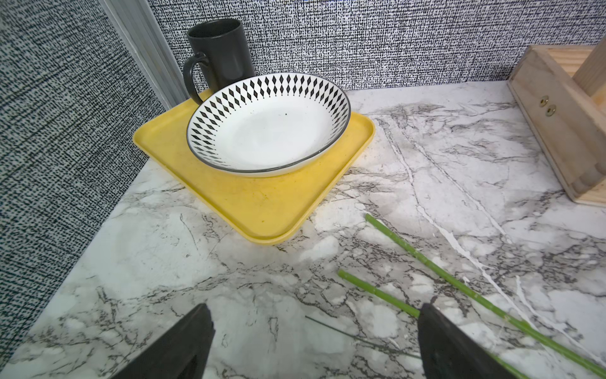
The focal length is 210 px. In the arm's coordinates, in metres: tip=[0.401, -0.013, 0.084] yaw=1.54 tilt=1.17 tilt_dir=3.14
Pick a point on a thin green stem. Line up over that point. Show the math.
Thin green stem: pixel (522, 325)
Where the gripper would land: (315, 339)
Gap right in the picture: about 0.145 m
Gap up in the picture: about 0.005 m
Picture right, in the arm's axes = (cos(yaw), sin(yaw)) = (cos(1.54), sin(1.54)) = (0.031, 1.000)
Picture up, in the arm's axes = (-sin(yaw), cos(yaw)) = (-1.000, 0.031)
Move = gap right * picture right + gap up * picture up = 0.145 * (0.031, 1.000) + 0.005 * (-1.000, 0.031) = (-0.001, 0.145) m
New position = tip + move = (0.401, -0.013) + (-0.001, 0.145) = (0.400, 0.132) m
Distance to move = sqrt((-0.001)^2 + 0.145^2) = 0.145 m
Already lined up (within 0.02 m)? 0.145 >= 0.02, so no
